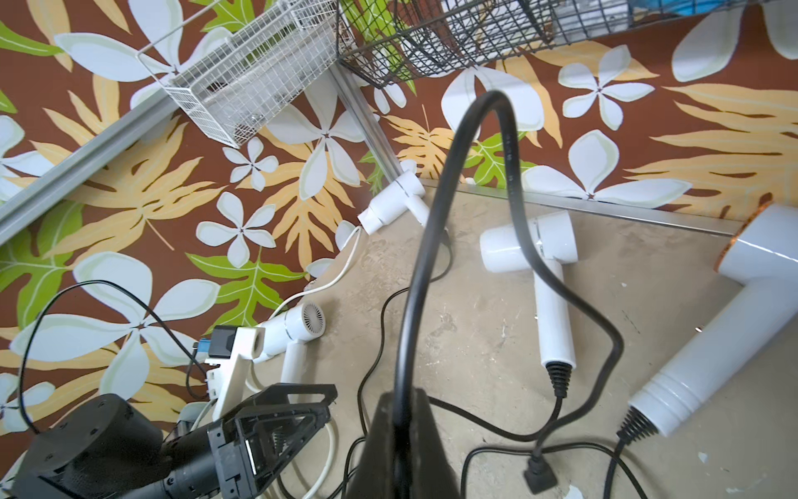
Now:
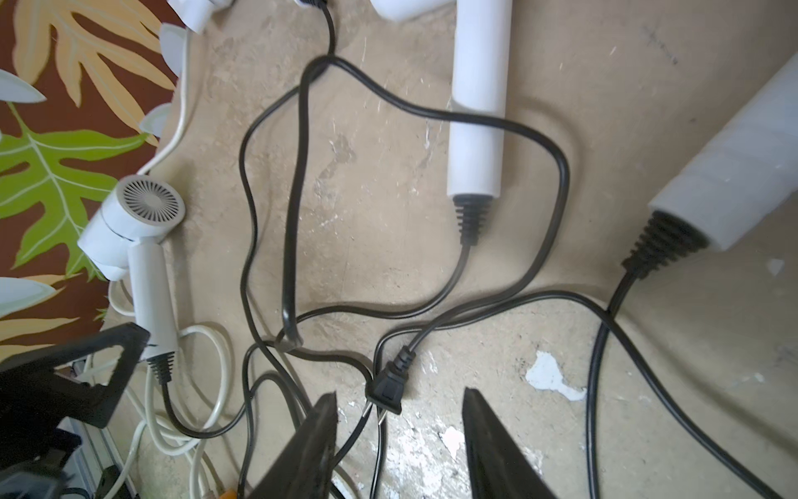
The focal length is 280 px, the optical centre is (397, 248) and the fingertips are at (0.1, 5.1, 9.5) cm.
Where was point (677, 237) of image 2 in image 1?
[643, 424]
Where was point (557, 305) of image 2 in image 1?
[582, 454]
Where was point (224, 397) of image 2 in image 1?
[325, 476]
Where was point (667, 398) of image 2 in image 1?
out of view
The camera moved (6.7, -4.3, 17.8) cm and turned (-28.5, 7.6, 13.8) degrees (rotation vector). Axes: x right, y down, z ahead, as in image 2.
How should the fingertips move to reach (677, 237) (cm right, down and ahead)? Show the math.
Match in image 1: (643, 424)
Lens distortion: small
Corrected for the turn = (643, 424) rotated by (28.5, -7.6, -13.8) degrees = (575, 214)
Parallax in x = 575 - 677 = -102 px
Pixels from centre = 575 - 397 = 178 px
Depth = (focal length * move right - pixels from centre * move ahead) / parallax = (280 * 6.7 - 178 * 17.8) / (-102) = (1876 - 3168.4) / (-102) = -1292.4 / (-102) = 12.7 cm
Right of the camera = (x - centre x) * depth / focal length = (677 - 397) * 12.7 / 280 = 12.7 cm
Down from the camera = (y - centre y) * depth / focal length = (237 - 248) * 12.7 / 280 = -0.5 cm
Offset = (right, down, depth) - fingertips = (12.7, -0.5, 12.7) - (0.1, 5.1, 9.5) = (12.6, -5.6, 3.2) cm
Would closing now pinch that exact spot? no
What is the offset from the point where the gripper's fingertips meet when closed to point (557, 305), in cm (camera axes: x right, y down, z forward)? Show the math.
Match in image 1: (582, 454)
Lens distortion: small, but non-square pixels can throw off triangulation
Estimated depth: about 16.5 cm
Right of the camera: about 9.5 cm
Down from the camera: about 3.1 cm
Offset = (right, down, depth) - fingertips = (9.5, 3.1, 16.5) - (0.1, 5.1, 9.5) = (9.4, -2.0, 7.0) cm
Would closing now pinch that exact spot? no
